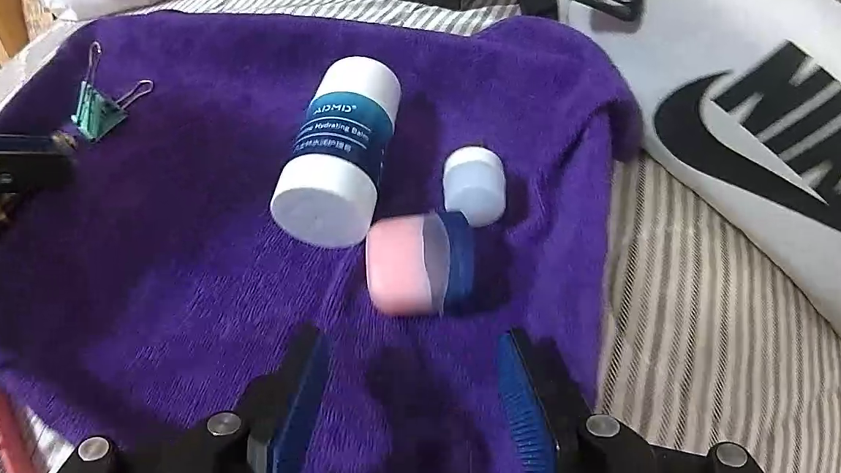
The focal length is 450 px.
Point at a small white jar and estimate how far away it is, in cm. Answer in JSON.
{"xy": [476, 184], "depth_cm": 15.8}
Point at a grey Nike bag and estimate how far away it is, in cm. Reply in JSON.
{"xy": [771, 56], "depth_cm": 11.9}
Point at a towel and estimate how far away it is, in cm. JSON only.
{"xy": [186, 254], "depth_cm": 16.6}
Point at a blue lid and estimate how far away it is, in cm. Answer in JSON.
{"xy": [459, 260], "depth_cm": 14.3}
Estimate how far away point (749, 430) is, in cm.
12.4
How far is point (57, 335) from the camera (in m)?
0.142
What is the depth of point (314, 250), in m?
0.166
